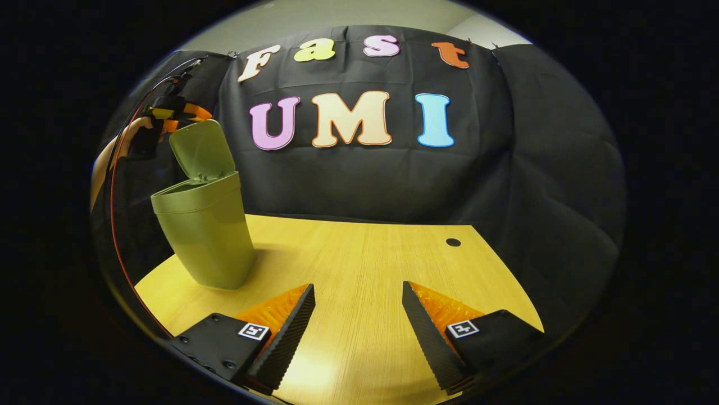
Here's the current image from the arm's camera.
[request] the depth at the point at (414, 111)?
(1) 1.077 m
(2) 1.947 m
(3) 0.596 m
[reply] 3
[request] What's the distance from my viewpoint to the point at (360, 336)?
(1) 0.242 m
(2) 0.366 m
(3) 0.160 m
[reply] 1
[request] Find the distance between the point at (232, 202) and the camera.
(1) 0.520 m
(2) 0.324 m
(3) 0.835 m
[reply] 2
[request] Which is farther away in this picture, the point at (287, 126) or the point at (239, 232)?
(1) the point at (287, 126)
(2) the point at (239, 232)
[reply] 1
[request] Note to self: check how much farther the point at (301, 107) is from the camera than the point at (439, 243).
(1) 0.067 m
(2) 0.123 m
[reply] 2
